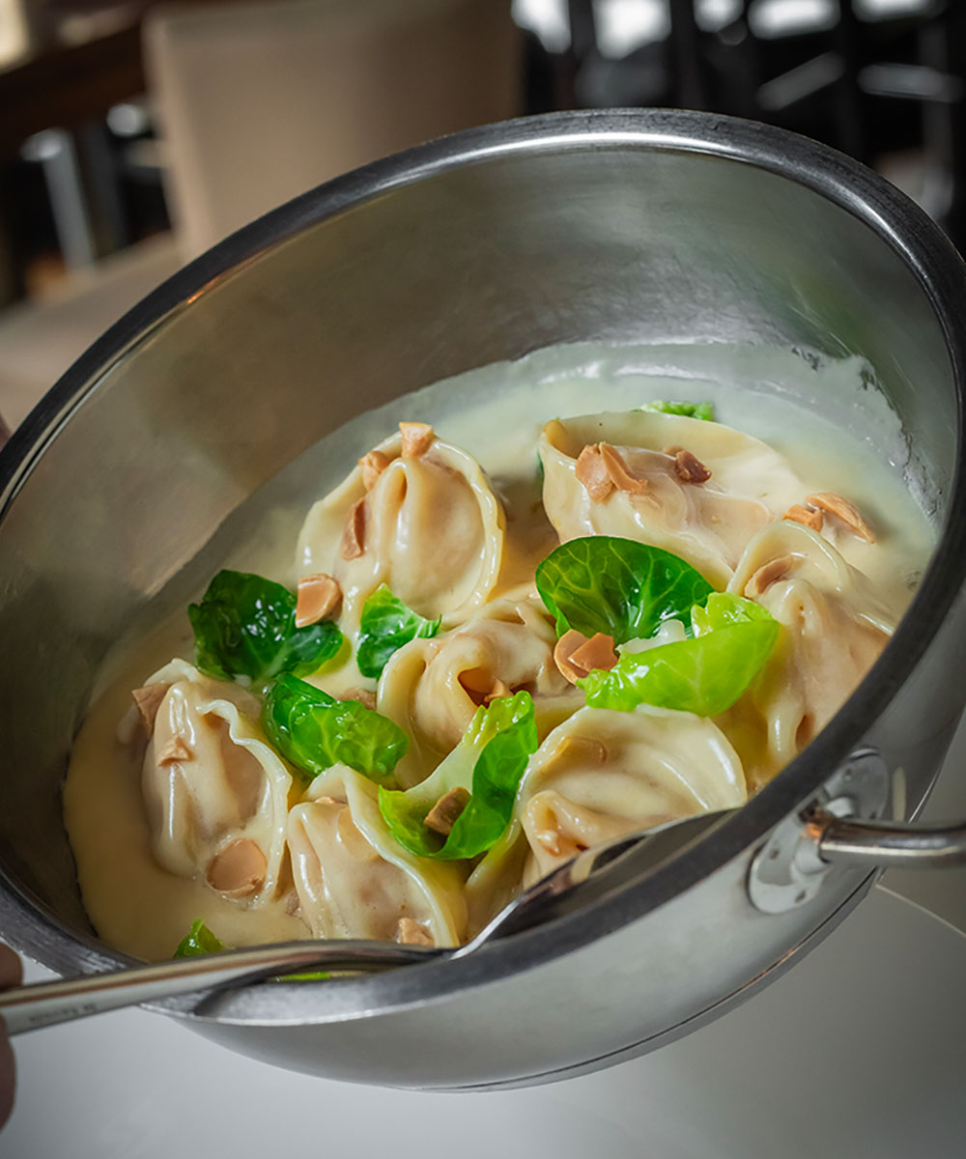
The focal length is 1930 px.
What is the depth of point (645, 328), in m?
0.46
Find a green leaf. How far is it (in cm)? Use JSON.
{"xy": [692, 662], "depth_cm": 35.0}
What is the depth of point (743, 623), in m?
0.36
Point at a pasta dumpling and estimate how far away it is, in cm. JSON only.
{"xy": [665, 485], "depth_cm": 42.1}
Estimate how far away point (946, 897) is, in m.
0.39
